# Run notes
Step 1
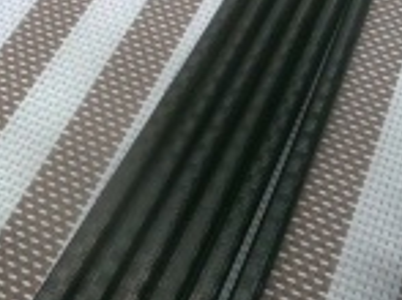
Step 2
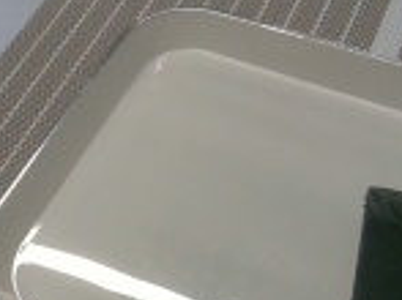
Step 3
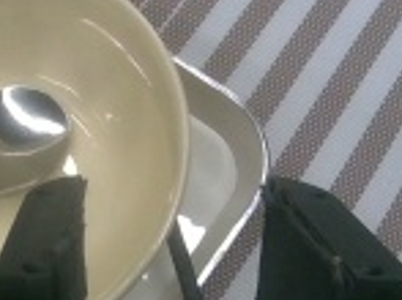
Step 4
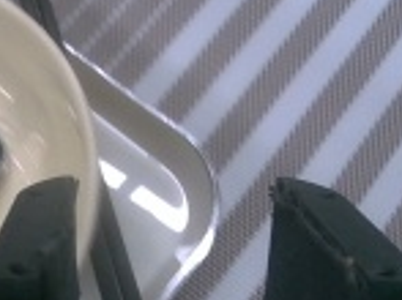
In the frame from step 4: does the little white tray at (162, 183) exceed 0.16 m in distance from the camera Yep
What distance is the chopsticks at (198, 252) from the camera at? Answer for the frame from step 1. I'd say 0.102 m.
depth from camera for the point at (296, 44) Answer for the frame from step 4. The point at (296, 44) sits about 0.236 m away.
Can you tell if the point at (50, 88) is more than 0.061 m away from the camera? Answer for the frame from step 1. Yep
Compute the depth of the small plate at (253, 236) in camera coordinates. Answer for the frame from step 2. I'd say 0.214 m.
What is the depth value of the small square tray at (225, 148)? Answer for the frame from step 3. It's about 0.232 m away.
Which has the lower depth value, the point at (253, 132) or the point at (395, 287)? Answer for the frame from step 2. The point at (395, 287) is closest.
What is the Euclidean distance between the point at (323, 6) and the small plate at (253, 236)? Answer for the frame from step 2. ~0.120 m
